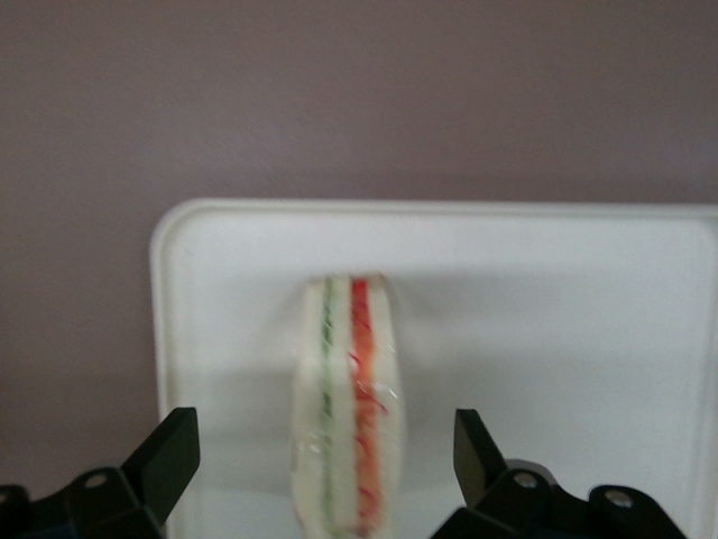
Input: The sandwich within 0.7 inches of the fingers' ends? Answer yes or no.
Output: no
